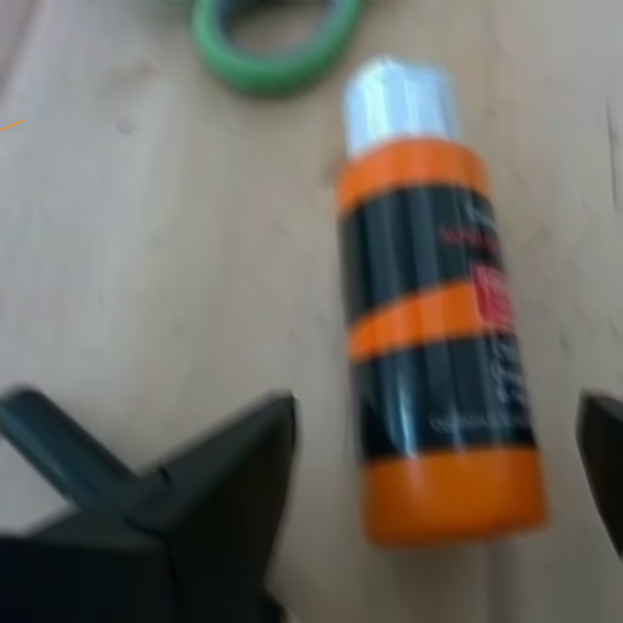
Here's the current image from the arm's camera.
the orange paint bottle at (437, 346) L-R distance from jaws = left 2 millimeters
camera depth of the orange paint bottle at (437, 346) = 95 millimeters
